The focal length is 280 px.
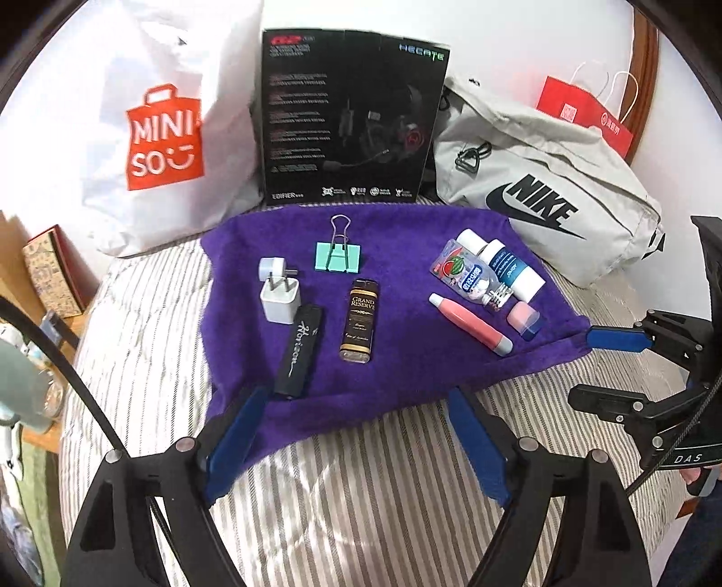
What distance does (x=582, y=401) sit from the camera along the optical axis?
0.117m

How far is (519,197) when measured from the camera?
288 millimetres

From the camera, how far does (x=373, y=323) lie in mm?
222

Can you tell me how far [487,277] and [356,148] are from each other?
21.4cm

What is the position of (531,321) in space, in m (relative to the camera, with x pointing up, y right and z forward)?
(-0.007, 0.167, 0.228)

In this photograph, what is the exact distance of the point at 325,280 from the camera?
0.256m

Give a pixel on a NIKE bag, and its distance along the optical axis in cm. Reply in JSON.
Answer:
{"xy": [542, 203], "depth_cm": 27.4}

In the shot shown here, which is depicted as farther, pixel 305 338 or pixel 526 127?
pixel 526 127

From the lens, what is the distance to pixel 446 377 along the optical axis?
0.681 ft

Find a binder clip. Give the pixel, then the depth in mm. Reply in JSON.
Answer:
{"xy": [337, 258], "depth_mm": 259}

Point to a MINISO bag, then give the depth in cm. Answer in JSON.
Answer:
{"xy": [165, 131], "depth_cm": 16.3}

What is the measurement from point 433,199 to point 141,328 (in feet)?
1.371

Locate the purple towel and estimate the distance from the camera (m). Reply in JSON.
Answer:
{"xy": [406, 370], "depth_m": 0.208}

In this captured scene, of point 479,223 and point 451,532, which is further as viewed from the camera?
point 479,223

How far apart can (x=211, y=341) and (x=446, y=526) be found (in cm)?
20.5

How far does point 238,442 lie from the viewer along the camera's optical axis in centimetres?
8.1

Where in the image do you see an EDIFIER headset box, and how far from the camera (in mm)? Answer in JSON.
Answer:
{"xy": [350, 122], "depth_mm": 264}

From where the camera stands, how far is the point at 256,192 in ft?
1.026

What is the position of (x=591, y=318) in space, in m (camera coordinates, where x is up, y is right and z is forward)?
(-0.006, 0.318, 0.275)

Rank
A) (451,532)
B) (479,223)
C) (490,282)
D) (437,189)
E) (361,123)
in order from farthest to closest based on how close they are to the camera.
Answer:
(437,189) → (479,223) → (361,123) → (490,282) → (451,532)

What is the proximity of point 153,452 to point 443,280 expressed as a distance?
29.8cm

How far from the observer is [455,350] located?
0.224m
